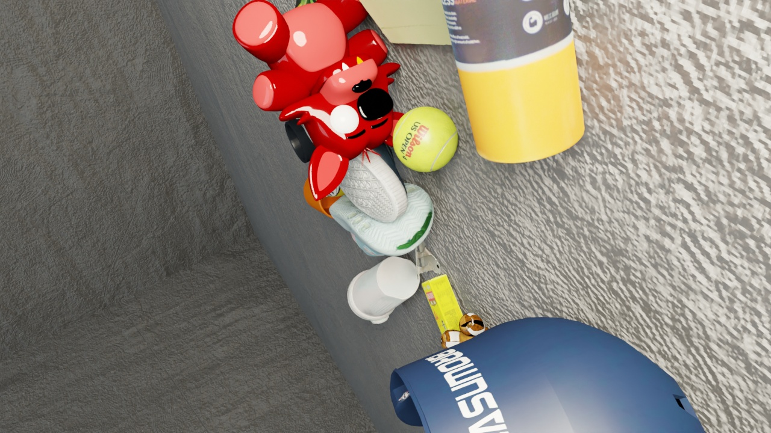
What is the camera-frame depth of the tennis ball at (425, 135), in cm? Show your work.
Edges: (392, 139), (458, 139)
Actual span across the line of sight ~ 6.6 cm
Span in pixels = 458 - 392 = 66 px
Focal length ~ 550 px
Depth = focal length * actual span / span in pixels = 550 * 6.6 / 66 = 55.0 cm
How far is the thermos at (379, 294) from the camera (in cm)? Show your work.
Edges: (355, 314), (411, 261)
Actual span across the line of sight ~ 13.6 cm
Span in pixels = sqrt((411 - 355)**2 + (314 - 261)**2) = 77 px
Depth = focal length * actual span / span in pixels = 550 * 13.6 / 77 = 97.1 cm
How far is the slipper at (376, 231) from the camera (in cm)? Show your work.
Edges: (329, 211), (434, 211)
Actual span across the line of sight ~ 14.4 cm
Span in pixels = 434 - 329 = 105 px
Depth = focal length * actual span / span in pixels = 550 * 14.4 / 105 = 75.4 cm
